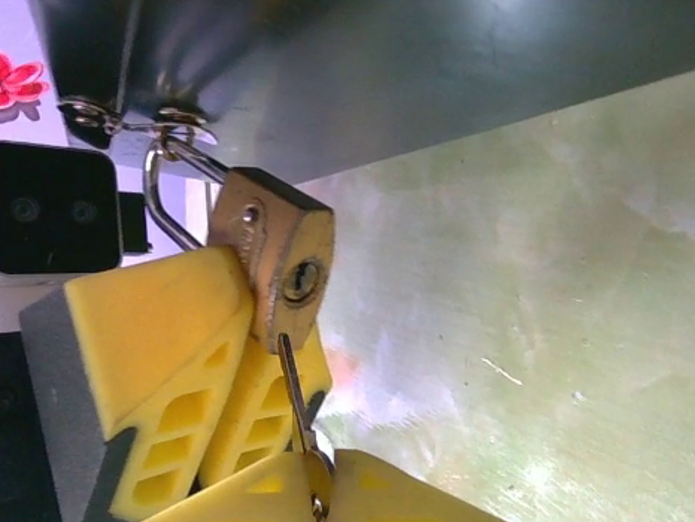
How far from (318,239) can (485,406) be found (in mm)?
93

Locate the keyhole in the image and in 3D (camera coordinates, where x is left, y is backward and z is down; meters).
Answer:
(300, 284), at (0.009, -0.109, 0.004)

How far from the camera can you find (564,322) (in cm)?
14.4

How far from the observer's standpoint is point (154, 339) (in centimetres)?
10.8

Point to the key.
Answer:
[299, 397]

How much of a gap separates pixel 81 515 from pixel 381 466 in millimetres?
69

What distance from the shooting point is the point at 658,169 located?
11.9 cm

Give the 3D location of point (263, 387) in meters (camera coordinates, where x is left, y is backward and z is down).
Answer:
(0.018, -0.124, 0.027)

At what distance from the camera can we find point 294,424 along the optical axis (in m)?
0.130

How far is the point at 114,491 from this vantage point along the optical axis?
114 millimetres

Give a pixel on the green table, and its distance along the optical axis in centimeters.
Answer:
[573, 345], 14.1 centimeters

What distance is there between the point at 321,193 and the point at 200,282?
180 mm

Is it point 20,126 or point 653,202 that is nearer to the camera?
point 653,202

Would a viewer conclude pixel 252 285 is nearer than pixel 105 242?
Yes

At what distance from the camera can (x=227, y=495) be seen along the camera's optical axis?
7.6 cm

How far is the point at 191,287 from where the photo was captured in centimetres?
11.1

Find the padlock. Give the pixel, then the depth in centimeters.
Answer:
(270, 243), 10.6 centimeters

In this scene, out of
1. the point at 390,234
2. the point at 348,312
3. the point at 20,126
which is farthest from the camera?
the point at 20,126

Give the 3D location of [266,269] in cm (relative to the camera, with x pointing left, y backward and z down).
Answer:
(1.5, -10.7, 0.2)

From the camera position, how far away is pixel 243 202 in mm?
112

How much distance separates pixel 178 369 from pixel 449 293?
104mm
